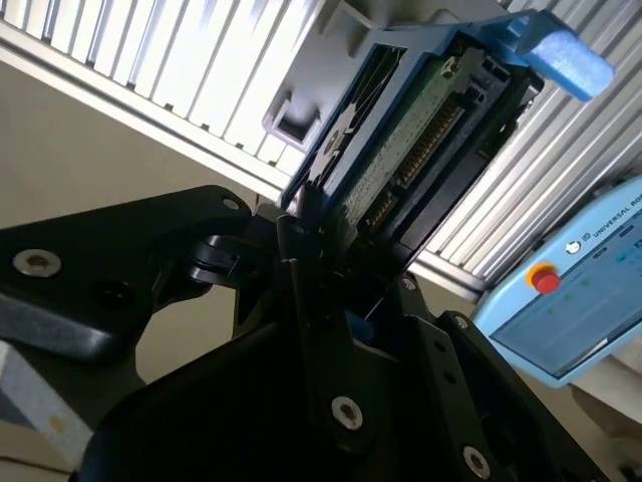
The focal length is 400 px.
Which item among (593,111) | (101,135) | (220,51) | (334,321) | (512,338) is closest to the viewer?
(334,321)

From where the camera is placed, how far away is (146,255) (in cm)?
7.8

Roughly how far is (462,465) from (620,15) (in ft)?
1.603

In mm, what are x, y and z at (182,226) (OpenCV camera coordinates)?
(-31, -4, 89)

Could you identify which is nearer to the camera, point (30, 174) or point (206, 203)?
point (206, 203)

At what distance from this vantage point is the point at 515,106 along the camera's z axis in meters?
0.095

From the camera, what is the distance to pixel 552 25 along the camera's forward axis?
3.14 inches

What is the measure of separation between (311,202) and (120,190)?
4.356 ft

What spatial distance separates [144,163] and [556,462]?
135.8cm

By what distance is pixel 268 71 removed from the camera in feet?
1.296

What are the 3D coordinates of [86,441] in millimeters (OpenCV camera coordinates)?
(-33, 27, 55)

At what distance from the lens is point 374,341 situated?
112 mm

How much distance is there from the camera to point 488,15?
0.374m

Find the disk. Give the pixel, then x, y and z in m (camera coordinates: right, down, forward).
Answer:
(401, 140), at (0.023, -0.030, 0.113)

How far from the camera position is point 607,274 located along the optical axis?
0.498 meters

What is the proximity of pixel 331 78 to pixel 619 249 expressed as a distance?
40.3cm

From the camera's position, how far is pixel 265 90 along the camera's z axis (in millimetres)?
404

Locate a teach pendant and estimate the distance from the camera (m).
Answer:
[572,300], 0.515 m

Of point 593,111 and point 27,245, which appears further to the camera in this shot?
point 593,111
